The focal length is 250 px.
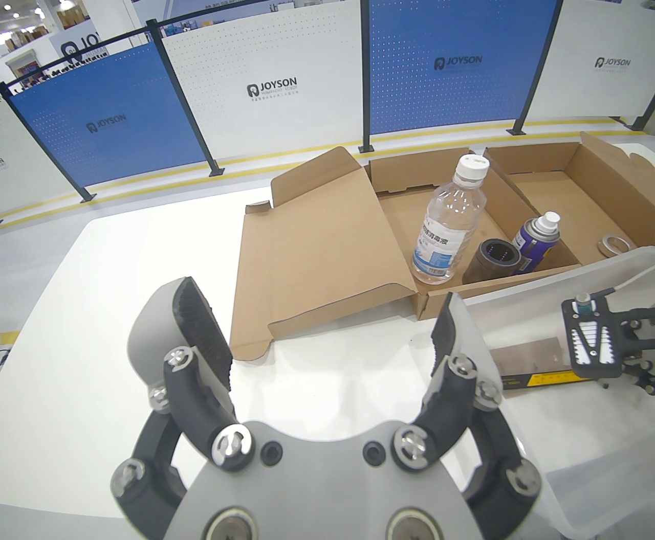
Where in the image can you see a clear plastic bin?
(632, 257)

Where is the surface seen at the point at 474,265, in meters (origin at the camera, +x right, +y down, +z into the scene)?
(0.212, -0.020, 0.334)

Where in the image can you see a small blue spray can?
(538, 239)

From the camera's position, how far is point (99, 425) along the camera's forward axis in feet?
1.010

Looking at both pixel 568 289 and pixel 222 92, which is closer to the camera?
pixel 568 289

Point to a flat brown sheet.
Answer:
(527,356)

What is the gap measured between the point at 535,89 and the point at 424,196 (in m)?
2.611

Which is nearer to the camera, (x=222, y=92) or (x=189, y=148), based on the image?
(x=222, y=92)

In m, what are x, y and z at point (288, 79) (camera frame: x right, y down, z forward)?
(-0.258, -1.584, 1.867)

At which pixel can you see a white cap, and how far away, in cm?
[473,167], 24.2 cm

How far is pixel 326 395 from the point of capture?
0.302 m

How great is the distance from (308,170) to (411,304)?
1.076 feet

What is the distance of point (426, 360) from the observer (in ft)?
1.029

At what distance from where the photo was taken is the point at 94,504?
0.828ft

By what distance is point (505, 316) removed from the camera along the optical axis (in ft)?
1.012

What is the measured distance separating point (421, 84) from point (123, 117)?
251.6cm

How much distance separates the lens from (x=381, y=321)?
354 mm

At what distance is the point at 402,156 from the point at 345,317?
0.342 m

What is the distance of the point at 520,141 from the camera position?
6.810 feet

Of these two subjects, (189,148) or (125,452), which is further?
(189,148)

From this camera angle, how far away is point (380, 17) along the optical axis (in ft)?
5.234

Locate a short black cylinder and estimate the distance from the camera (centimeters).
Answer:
(494,262), 30.2 centimeters

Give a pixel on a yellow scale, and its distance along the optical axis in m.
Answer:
[542,379], 0.272 m
